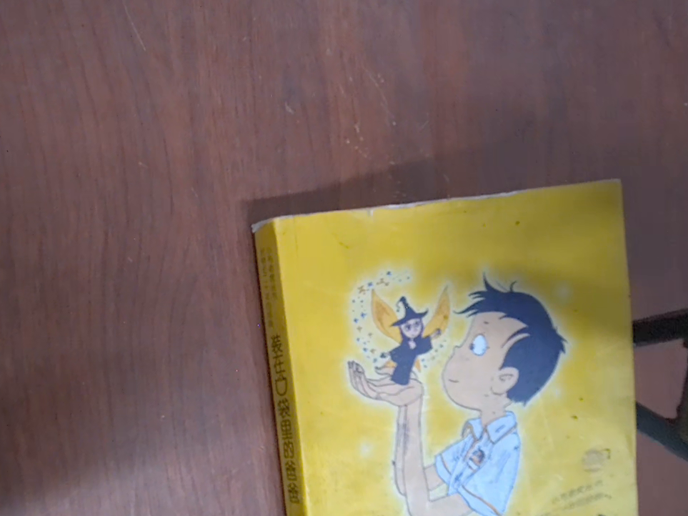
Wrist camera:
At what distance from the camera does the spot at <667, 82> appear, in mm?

404 millimeters

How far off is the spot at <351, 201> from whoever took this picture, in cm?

21.3 centimeters

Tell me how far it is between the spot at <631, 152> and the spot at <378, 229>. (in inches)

9.6 inches

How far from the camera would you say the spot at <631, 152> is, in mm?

368 millimeters

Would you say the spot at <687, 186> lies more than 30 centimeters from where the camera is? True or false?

true

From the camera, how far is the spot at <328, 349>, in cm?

17.7 centimeters

